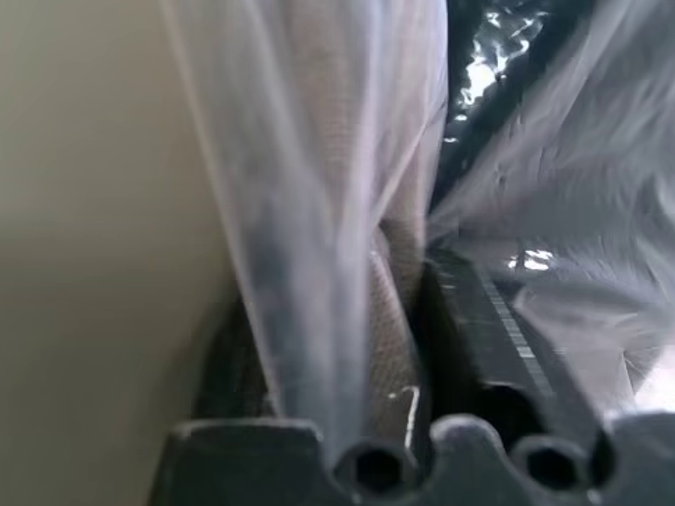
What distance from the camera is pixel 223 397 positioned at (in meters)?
0.07

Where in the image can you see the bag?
(299, 112)

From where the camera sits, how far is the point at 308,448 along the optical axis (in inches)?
2.35

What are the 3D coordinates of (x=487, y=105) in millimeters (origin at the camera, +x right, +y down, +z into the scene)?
(29, -28, 105)

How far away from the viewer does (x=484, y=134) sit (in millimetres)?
105

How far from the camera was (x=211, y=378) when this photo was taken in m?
0.07

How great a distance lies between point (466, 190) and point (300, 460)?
0.207 ft

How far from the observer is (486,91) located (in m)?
0.11

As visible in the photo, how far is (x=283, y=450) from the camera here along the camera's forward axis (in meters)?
0.06

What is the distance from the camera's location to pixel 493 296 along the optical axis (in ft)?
0.26

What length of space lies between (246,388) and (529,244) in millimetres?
74

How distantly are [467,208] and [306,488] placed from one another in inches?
2.60

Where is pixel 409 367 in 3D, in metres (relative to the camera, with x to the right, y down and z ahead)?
(0.009, 0.015, 0.073)

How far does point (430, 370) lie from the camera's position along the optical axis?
0.07 metres

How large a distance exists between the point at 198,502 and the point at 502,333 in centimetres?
4.1
